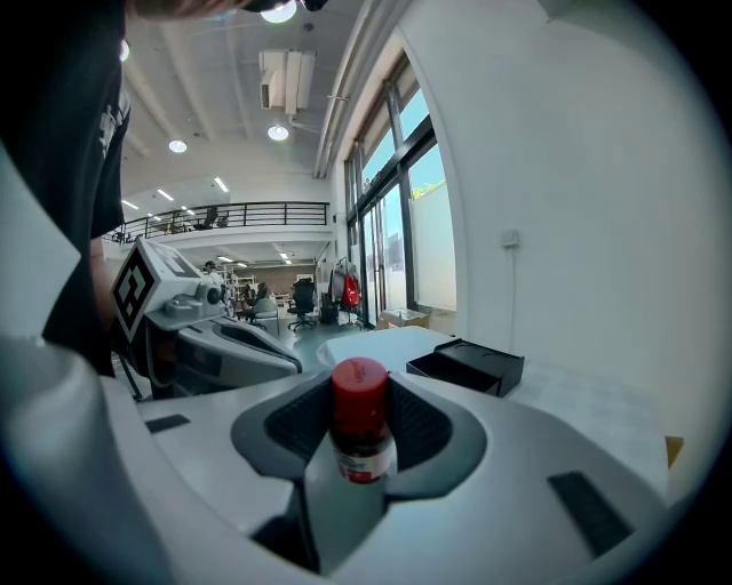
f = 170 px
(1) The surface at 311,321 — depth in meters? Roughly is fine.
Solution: 4.1 m
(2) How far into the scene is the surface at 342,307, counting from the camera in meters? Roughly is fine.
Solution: 3.5 m
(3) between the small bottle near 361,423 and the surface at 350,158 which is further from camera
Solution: the surface at 350,158
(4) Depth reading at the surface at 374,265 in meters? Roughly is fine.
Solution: 3.1 m
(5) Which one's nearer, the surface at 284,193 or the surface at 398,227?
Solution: the surface at 398,227
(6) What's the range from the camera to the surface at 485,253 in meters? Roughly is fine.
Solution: 0.9 m
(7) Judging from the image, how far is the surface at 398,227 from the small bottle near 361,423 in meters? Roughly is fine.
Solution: 2.5 m
